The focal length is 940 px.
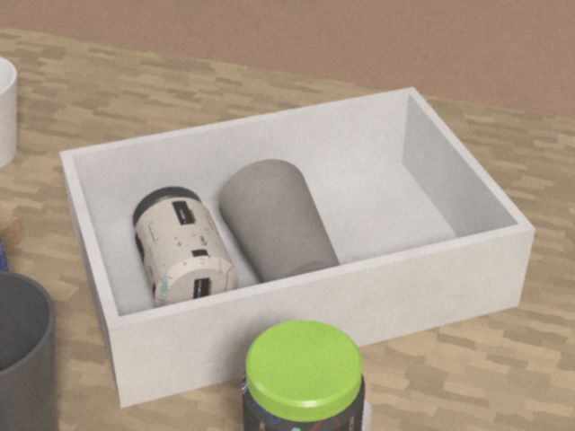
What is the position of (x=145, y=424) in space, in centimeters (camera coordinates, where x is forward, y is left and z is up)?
(61.7, 9.3, -13.7)

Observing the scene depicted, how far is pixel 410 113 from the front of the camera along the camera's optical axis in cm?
80.2

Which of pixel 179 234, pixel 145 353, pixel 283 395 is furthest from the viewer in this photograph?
pixel 179 234

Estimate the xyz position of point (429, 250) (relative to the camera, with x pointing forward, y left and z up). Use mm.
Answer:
(639, -96, -24)

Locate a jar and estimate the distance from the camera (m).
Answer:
(181,247), 0.658 m

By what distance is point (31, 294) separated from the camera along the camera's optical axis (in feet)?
1.857

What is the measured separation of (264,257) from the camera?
668 mm

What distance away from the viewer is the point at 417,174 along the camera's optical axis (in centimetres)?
81.4

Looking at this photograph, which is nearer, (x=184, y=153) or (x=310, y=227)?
(x=310, y=227)

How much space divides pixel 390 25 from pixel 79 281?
2384mm

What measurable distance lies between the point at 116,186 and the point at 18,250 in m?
0.093

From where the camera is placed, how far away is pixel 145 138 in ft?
2.433

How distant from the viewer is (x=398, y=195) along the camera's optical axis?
31.67 inches

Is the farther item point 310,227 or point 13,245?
point 13,245

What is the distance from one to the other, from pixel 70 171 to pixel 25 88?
27.2 centimetres

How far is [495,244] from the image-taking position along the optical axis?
25.74 inches

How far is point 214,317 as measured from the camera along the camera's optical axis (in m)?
0.605

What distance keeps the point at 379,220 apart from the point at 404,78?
1994mm
